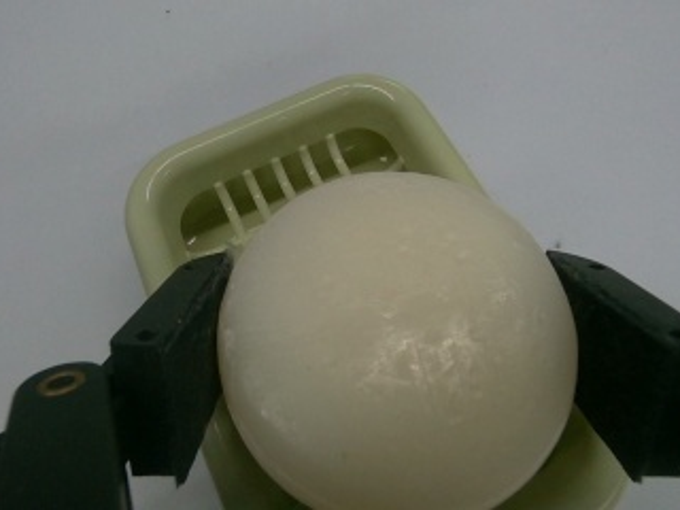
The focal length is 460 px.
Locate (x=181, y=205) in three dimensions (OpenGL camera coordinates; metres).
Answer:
(-0.043, 0.014, -0.126)

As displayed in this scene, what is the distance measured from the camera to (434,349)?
0.228 feet

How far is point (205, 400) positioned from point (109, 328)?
0.251ft

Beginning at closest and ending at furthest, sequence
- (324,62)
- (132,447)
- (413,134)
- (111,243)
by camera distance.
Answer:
(132,447)
(413,134)
(111,243)
(324,62)

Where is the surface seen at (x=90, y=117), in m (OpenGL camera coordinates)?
(-0.090, 0.049, -0.165)

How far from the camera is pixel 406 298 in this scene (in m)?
0.072

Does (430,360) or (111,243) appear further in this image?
(111,243)

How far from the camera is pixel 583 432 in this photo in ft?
0.279

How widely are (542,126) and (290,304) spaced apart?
0.126m

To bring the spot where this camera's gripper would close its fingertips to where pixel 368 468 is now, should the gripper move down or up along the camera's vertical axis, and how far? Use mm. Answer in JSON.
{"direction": "down", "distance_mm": 23}

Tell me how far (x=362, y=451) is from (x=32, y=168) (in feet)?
0.507

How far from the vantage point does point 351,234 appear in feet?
0.256

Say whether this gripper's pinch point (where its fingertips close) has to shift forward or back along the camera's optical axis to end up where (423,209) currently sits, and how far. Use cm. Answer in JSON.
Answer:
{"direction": "back", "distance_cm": 3.3}

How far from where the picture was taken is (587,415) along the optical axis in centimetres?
8.2

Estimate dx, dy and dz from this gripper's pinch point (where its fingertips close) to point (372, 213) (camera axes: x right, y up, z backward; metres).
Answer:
(-0.003, 0.015, 0.033)

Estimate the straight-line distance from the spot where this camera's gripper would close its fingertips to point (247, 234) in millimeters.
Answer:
42

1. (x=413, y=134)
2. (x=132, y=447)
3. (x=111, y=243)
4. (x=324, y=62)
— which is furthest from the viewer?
(x=324, y=62)

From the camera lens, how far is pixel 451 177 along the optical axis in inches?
4.64

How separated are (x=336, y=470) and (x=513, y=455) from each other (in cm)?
2.7

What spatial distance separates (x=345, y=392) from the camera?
0.068 m

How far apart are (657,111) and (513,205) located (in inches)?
2.55

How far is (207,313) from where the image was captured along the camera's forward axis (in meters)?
0.079

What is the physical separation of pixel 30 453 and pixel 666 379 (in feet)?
0.274

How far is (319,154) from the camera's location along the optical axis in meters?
0.136

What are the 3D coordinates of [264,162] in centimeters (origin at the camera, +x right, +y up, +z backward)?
(-2.1, 2.6, -13.1)

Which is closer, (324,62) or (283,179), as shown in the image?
(283,179)
